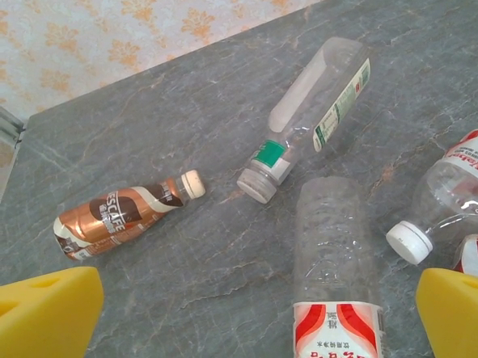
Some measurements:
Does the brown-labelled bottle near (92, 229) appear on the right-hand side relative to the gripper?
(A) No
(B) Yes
A
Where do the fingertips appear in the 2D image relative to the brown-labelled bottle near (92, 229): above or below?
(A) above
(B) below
B
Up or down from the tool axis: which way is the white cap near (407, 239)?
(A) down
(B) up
A
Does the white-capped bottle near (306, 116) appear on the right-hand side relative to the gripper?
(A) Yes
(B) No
A
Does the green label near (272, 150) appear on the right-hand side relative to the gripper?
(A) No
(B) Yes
B
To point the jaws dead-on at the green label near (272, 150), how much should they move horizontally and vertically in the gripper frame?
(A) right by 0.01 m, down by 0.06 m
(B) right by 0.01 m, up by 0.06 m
A
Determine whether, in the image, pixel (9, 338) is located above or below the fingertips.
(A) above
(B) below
B
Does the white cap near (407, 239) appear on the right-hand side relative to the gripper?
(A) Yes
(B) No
A
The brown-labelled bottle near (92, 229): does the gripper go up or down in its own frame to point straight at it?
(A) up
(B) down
B
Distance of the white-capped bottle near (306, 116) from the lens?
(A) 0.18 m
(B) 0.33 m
B
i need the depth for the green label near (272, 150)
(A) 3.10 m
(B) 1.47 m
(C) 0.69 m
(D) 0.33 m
D
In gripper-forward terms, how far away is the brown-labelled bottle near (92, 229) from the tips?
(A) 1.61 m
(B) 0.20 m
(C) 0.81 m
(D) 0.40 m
B
